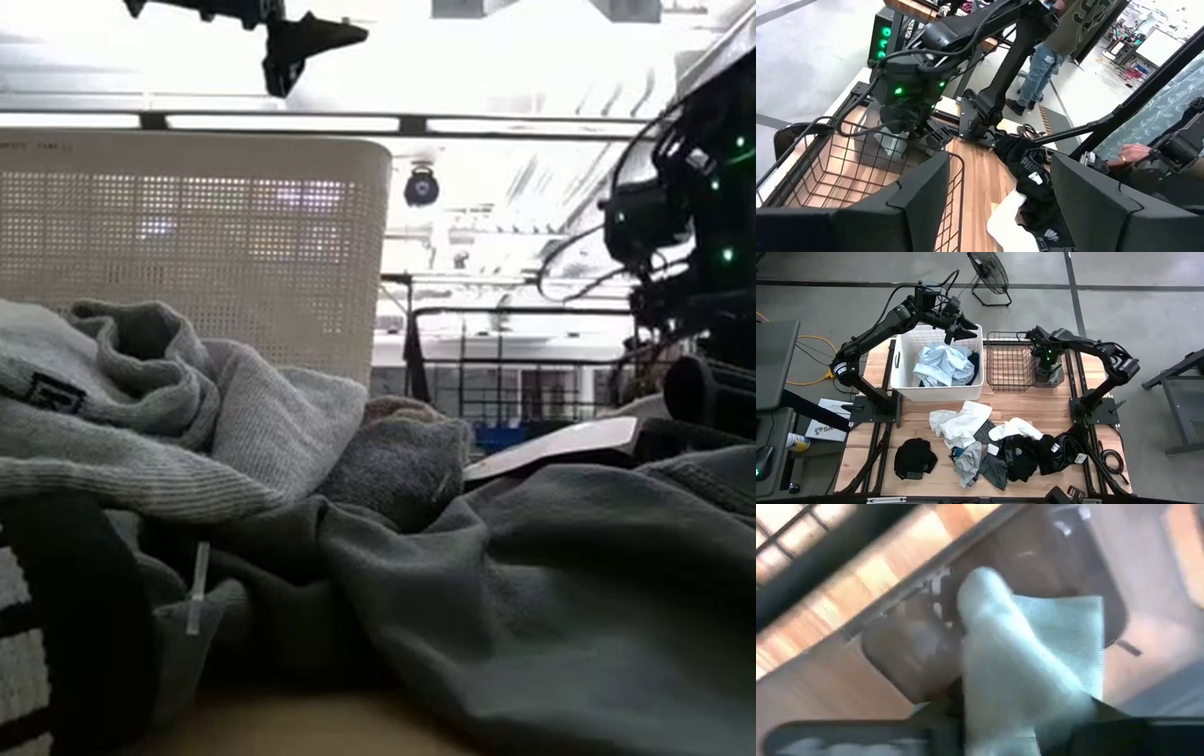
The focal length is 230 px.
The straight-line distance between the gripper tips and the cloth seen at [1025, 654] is 22 mm.
